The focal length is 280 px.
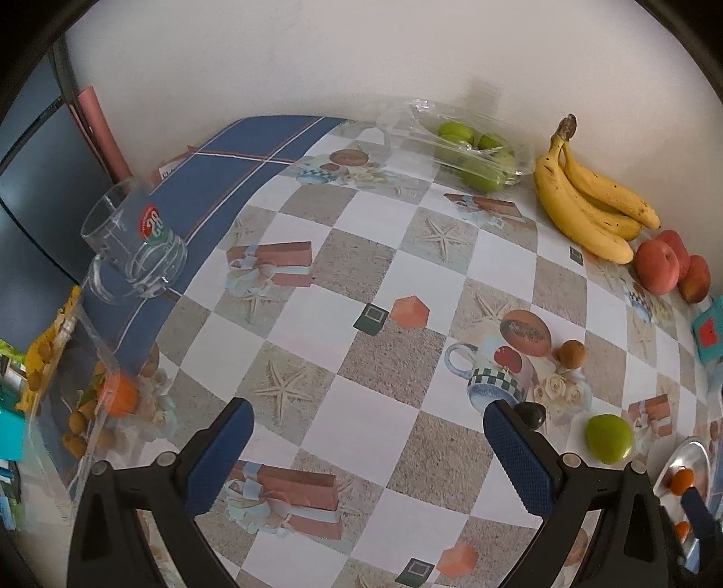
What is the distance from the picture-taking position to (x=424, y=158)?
1.056 feet

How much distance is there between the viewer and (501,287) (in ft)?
0.751

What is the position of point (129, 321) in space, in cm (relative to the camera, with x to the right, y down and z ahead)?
(-27.1, 0.4, 23.1)

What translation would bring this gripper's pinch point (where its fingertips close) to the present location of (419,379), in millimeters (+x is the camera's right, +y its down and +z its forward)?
(40, 11, 70)

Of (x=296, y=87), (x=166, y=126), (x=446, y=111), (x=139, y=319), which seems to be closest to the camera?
(x=139, y=319)

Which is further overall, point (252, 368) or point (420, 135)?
point (420, 135)

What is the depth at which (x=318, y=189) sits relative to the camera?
0.283 m

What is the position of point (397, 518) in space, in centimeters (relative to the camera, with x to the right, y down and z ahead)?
(2.2, 13.8, 15.6)

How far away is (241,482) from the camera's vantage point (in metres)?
0.167

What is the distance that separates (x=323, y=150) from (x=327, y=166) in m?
0.047

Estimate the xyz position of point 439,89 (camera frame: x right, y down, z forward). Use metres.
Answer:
(0.107, -0.332, 0.290)

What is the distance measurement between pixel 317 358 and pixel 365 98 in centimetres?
41.2

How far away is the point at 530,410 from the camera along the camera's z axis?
16.5cm

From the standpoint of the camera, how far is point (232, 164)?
0.343 meters

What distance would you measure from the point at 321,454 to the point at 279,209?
0.242 metres

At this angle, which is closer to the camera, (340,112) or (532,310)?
(532,310)

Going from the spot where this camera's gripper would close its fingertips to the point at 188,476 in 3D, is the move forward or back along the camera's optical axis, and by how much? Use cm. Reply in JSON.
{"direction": "back", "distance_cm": 7.4}

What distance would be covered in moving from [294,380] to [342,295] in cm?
8.1

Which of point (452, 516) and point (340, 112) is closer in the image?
point (452, 516)

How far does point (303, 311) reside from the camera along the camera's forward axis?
22.7 centimetres

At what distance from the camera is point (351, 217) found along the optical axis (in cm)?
26.4

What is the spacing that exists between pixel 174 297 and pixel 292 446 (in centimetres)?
19.6

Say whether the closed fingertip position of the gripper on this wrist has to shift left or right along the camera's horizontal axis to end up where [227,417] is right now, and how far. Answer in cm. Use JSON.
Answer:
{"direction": "left", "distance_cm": 4.9}

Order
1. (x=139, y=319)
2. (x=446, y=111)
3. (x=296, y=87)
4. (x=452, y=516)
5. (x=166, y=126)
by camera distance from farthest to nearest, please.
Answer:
(x=166, y=126) → (x=296, y=87) → (x=446, y=111) → (x=139, y=319) → (x=452, y=516)

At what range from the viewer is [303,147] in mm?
344

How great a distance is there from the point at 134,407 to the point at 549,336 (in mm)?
394

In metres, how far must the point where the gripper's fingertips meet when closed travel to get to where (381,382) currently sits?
0.072
